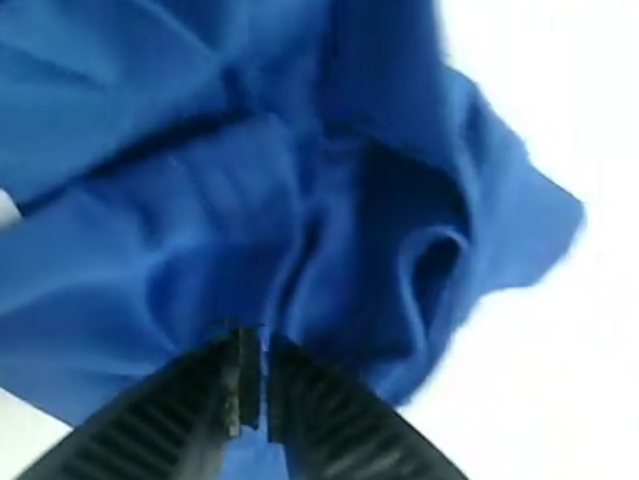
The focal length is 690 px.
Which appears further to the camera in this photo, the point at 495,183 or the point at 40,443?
the point at 40,443

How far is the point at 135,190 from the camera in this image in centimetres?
14.2

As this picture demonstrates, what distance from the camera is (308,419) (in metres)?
0.108

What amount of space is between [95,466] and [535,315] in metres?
0.124

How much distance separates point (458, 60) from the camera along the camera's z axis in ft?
0.534

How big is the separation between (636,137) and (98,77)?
124mm

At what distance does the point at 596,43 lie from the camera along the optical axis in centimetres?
16.3

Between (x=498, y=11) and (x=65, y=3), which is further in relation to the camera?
(x=498, y=11)

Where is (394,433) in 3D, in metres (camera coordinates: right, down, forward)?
(0.011, 0.029, 0.102)

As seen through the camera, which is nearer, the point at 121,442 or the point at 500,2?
the point at 121,442

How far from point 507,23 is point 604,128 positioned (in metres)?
0.035

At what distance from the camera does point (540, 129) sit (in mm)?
168

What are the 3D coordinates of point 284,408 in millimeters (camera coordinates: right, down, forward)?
(-6, 29, 118)

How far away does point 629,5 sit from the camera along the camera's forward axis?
16.1 cm

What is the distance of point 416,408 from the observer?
0.608 feet

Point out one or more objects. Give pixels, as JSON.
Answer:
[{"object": "blue shirt", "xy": [95, 115]}]

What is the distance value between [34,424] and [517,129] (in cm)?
14.5

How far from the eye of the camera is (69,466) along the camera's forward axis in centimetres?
9.1
